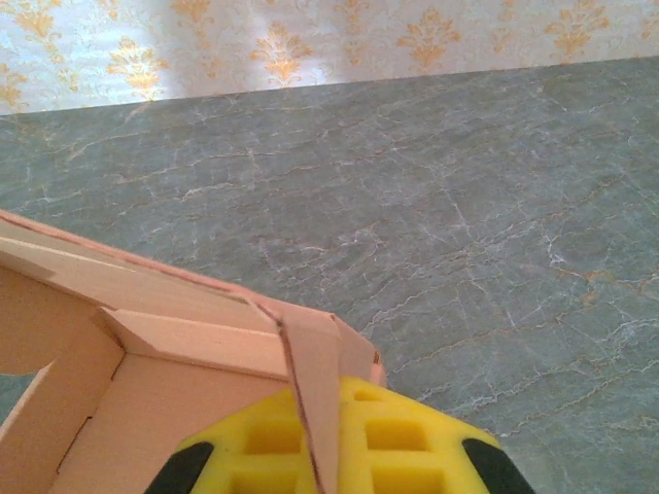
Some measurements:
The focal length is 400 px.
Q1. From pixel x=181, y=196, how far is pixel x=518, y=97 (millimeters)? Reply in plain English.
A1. Looks like 313 millimeters.

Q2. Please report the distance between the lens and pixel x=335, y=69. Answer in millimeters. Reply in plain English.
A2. Somewhere near 404 millimeters.

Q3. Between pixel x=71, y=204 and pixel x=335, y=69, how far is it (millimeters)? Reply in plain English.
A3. Straight line: 270 millimeters.

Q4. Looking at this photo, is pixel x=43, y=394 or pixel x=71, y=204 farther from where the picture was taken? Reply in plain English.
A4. Pixel x=71, y=204 is further.

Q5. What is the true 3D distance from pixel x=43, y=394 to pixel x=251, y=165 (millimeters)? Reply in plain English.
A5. Somewhere around 217 millimeters.

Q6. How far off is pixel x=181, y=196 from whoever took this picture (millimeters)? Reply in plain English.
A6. 315 millimeters, roughly.

